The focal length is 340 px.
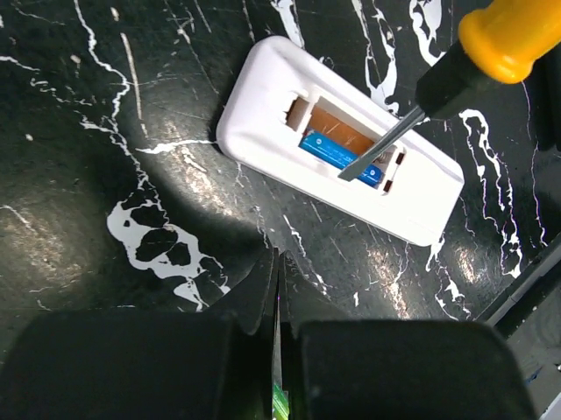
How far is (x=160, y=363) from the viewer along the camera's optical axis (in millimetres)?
37

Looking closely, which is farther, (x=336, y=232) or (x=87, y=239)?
(x=336, y=232)

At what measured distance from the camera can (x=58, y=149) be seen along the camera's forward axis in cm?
11.5

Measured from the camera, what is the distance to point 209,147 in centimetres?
13.7

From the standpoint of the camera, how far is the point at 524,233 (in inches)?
9.79

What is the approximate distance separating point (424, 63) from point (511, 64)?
0.115 meters

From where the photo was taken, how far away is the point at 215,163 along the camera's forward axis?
139 mm

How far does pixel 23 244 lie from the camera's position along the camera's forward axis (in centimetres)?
11.6

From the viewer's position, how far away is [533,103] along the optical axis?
0.222 metres

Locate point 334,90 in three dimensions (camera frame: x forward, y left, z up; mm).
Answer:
(133, -21, 48)

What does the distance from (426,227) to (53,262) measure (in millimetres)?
168

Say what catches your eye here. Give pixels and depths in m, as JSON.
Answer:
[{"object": "remote", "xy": [261, 115], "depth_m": 0.123}, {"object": "blue battery", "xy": [332, 153], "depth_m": 0.137}, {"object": "screwdriver", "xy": [438, 80], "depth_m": 0.085}]

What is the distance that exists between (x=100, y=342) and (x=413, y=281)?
0.660ft

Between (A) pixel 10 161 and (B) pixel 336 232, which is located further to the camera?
(B) pixel 336 232

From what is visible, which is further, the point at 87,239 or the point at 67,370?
the point at 87,239

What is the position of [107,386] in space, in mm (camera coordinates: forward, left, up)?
(30, 15, -15)

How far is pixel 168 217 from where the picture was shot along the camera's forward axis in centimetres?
13.5
